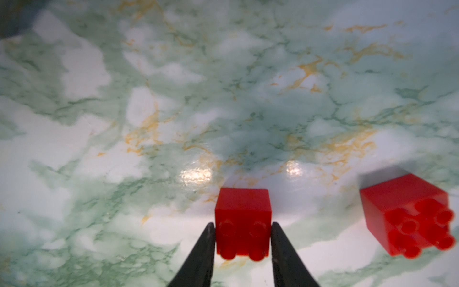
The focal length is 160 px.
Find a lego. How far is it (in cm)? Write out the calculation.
Pixel: (243, 207)
Endpoints: (215, 223), (270, 225)
Apparent size = √((270 − 215)² + (225 − 223)²) = 55 px
Actual size ≈ 3.0 cm
Distance from the camera = focal length × actual size / apparent size = 160 × 3.0 / 55 = 8.7 cm
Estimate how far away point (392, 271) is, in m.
0.12
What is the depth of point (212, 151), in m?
0.10
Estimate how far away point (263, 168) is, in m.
0.10
